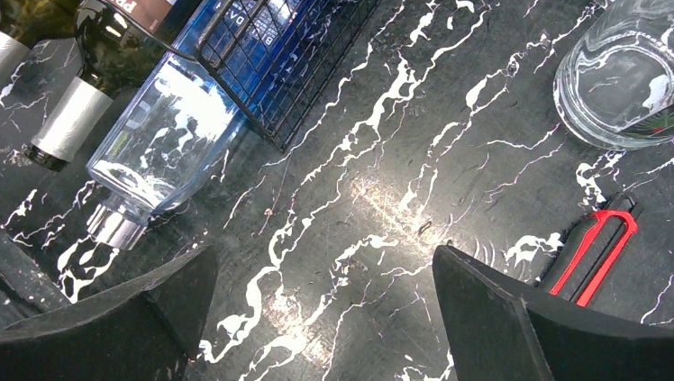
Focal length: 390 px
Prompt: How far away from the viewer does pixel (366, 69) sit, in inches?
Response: 12.8

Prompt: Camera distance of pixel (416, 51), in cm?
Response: 32.4

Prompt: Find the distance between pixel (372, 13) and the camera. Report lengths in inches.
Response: 13.2

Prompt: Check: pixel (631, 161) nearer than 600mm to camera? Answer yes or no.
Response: Yes

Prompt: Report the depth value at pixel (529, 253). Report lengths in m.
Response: 0.285

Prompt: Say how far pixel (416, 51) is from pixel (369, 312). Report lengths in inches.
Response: 8.3

